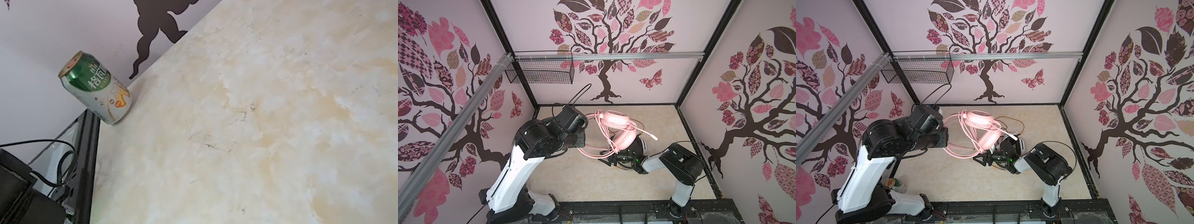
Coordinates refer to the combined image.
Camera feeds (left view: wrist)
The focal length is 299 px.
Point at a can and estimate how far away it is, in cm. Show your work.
Pixel: (98, 87)
Endpoints: (82, 103), (111, 74)
Size in pixels = sqrt((111 - 82)**2 + (103 - 74)**2) = 41 px
Actual size ~ 6.3 cm
Distance from the camera = focal length * actual size / size in pixels = 299 * 6.3 / 41 = 45.9 cm
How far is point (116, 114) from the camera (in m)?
0.490
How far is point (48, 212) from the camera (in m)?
0.349
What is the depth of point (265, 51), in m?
0.356
